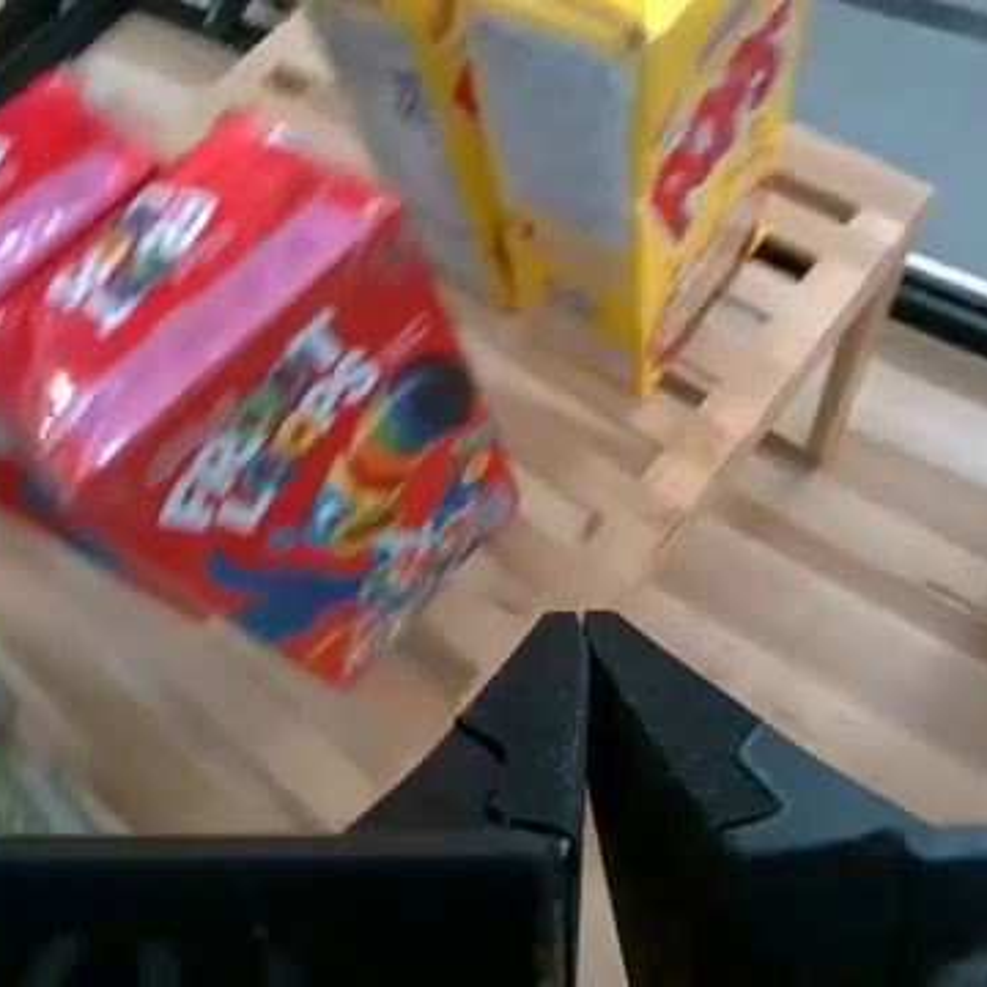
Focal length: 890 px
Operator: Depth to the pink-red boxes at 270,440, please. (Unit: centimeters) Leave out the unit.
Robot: 16
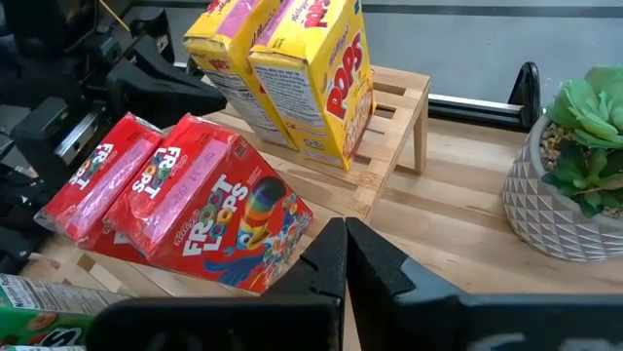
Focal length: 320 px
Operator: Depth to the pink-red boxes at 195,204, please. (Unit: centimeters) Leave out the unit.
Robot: 15
